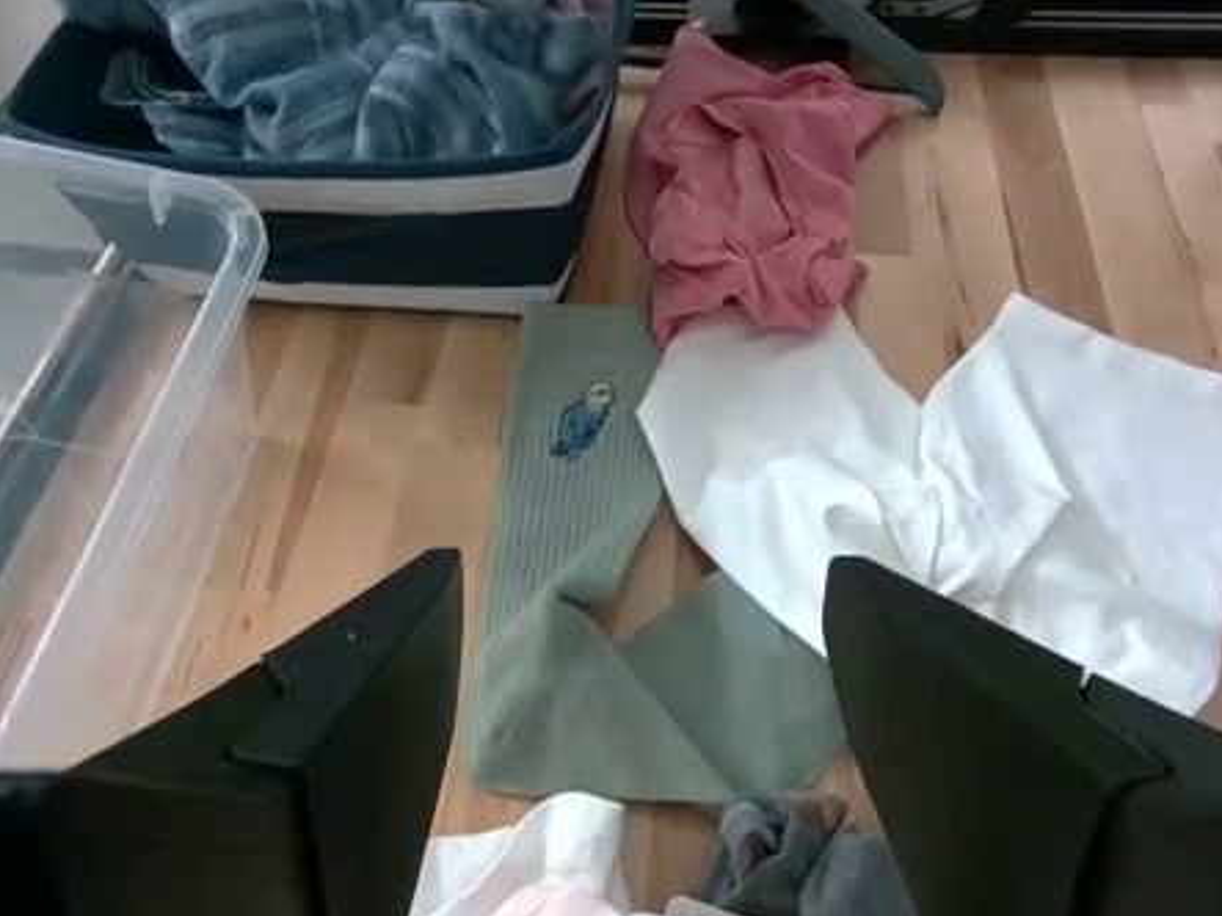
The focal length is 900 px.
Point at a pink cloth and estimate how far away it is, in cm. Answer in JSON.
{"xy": [748, 142], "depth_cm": 54.7}
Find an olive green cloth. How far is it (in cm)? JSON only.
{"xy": [682, 713], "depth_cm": 37.2}
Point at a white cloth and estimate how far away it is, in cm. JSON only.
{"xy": [1049, 492], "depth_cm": 40.8}
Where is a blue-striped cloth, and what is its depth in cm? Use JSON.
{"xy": [357, 70], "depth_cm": 45.0}
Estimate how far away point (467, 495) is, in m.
0.44
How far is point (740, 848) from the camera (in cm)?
32.2
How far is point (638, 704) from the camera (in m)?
0.38
